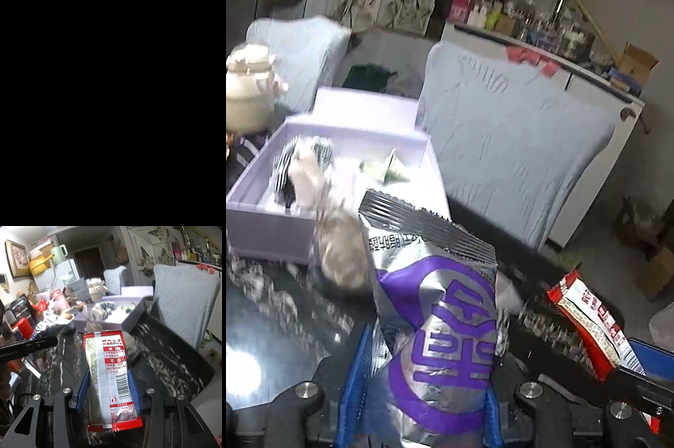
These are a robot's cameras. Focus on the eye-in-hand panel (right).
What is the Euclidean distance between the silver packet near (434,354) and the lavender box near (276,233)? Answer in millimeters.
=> approx 237 mm
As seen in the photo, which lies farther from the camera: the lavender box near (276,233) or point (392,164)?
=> Point (392,164) lies farther out.
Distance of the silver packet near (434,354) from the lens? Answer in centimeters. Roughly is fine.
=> I'd say 8 cm.
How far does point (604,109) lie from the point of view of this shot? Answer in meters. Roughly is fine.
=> Close to 1.34 m.
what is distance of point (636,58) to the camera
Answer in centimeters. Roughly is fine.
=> Somewhere near 121 cm.
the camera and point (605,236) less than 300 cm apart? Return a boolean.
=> true
